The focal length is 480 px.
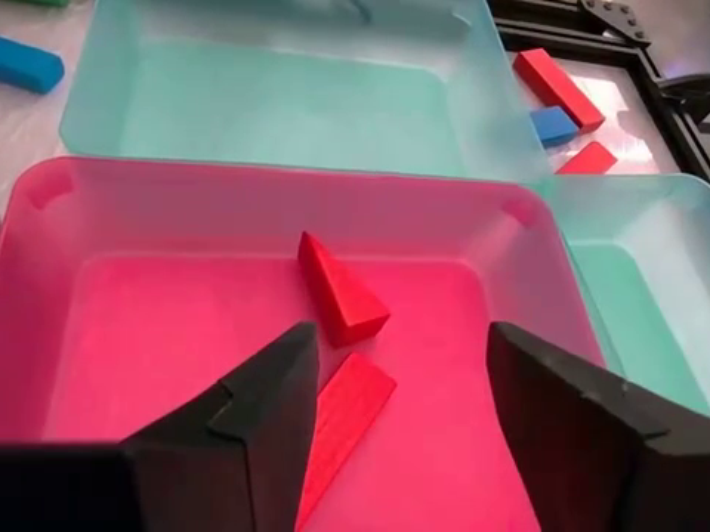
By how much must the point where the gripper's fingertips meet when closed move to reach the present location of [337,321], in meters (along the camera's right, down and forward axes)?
(-0.019, 0.010, 0.139)

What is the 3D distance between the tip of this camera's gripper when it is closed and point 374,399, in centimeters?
13.7

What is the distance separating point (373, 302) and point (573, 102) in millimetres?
282

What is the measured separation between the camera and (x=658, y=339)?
12.41 inches

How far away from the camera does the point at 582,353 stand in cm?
22.9

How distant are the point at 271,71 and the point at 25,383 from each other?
0.873ft

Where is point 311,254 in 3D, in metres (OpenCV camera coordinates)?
(-0.024, -0.006, 0.263)

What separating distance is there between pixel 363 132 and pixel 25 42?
24.0cm

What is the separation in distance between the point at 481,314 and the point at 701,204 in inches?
6.20

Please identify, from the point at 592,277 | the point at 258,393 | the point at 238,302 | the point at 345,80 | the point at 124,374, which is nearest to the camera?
the point at 258,393

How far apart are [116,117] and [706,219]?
14.90 inches

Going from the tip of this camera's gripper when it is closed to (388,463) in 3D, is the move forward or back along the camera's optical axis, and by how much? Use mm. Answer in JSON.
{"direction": "forward", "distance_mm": 131}

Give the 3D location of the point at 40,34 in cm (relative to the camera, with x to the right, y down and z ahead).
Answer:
(-22.0, -16.2, 33.2)

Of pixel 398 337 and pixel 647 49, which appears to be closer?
pixel 398 337

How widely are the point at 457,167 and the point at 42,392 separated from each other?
0.953 ft

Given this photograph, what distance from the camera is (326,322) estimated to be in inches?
10.41

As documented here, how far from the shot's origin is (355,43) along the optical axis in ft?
1.26

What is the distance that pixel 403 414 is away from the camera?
254 mm

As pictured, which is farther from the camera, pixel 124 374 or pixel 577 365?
pixel 124 374

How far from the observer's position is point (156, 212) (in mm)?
241

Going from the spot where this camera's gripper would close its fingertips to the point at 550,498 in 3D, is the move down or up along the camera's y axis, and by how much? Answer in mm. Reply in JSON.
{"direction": "down", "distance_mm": 20}

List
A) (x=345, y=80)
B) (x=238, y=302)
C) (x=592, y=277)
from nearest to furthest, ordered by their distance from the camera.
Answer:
(x=238, y=302), (x=592, y=277), (x=345, y=80)

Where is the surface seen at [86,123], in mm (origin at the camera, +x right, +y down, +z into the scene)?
(-141, -75, 249)

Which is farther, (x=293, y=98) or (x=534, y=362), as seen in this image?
(x=293, y=98)

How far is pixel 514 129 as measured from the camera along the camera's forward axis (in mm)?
308

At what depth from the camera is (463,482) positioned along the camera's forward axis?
243mm

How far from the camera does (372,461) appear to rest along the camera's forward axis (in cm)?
23.9
